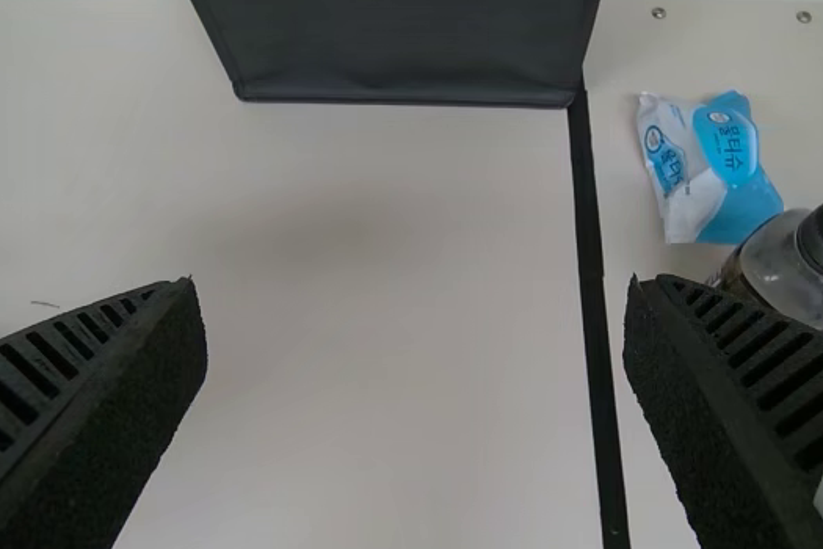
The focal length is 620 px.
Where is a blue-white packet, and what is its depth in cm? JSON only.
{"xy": [717, 193], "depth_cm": 44.0}
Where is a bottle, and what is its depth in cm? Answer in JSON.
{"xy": [808, 264], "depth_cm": 31.8}
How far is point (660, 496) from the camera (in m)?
0.408
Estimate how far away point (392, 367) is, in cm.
44.1
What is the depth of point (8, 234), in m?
0.481
